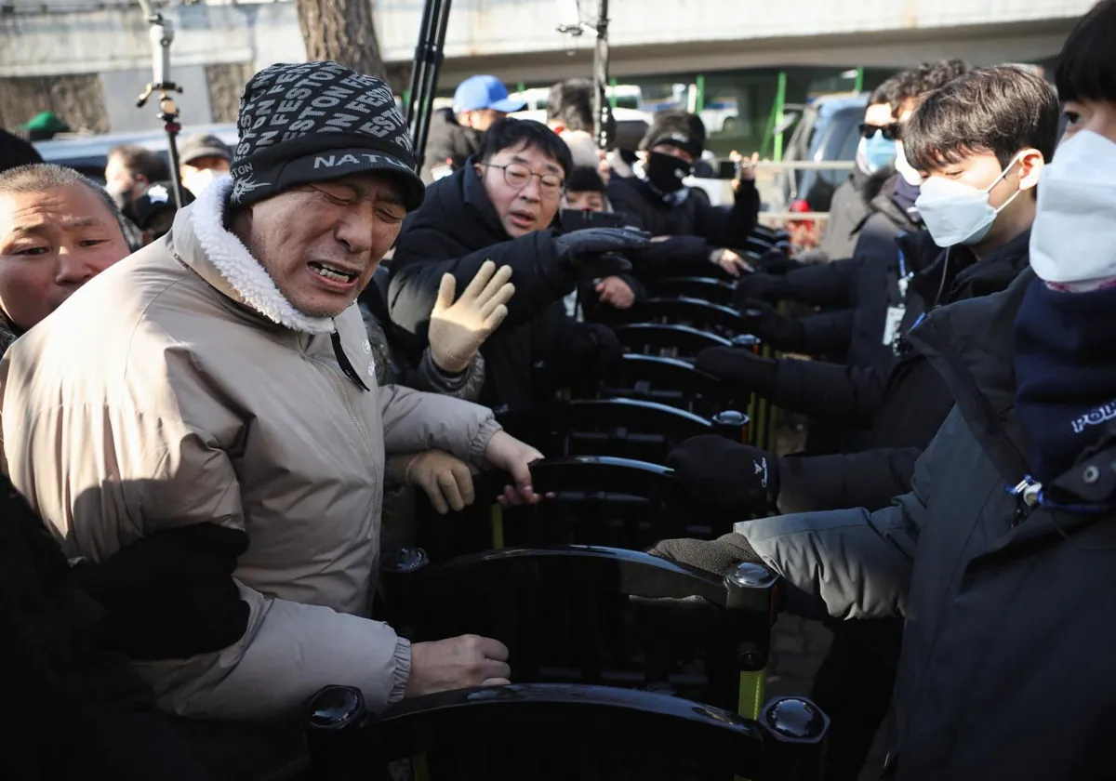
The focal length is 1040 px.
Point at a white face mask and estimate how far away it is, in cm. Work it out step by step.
Position in the image: (959, 208)
Opposite edges: (922, 218), (1020, 191)
Size in the image = sqrt((1020 - 922)**2 + (218 - 191)**2) = 102 px
True size ~ 15.4 cm
Depth = focal length * true size / size in the image = 1040 * 15.4 / 102 = 157.0 cm
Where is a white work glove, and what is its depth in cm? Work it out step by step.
Position in the image: (468, 316)
Opposite edges: (435, 364), (501, 266)
Size in the image = sqrt((501 - 435)**2 + (364 - 266)**2) = 118 px
True size ~ 18.7 cm
Depth = focal length * true size / size in the image = 1040 * 18.7 / 118 = 164.8 cm
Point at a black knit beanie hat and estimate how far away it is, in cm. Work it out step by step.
Position in the image: (319, 130)
Opposite edges: (241, 130), (408, 135)
Size in the image = sqrt((408 - 241)**2 + (135 - 130)**2) = 167 px
True size ~ 18.3 cm
Depth = focal length * true size / size in the image = 1040 * 18.3 / 167 = 114.0 cm
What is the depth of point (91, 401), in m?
1.014
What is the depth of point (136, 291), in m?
1.068
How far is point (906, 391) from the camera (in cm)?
161.5
